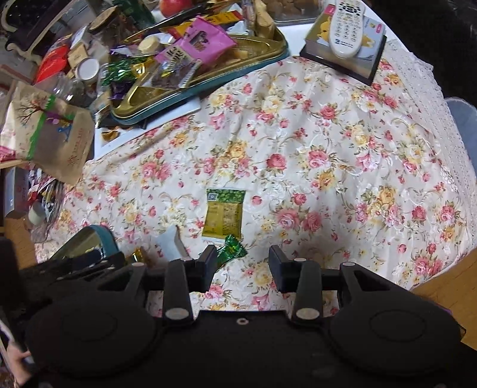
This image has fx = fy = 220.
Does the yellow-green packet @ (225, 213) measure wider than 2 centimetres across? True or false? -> true
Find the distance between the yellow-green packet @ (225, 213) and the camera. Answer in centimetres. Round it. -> 28 centimetres
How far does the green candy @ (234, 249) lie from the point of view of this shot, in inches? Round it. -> 11 inches
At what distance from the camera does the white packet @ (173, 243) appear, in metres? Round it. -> 0.28 metres
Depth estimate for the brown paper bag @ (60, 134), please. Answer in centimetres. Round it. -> 29 centimetres
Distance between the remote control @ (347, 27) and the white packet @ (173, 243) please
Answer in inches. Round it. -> 15 inches
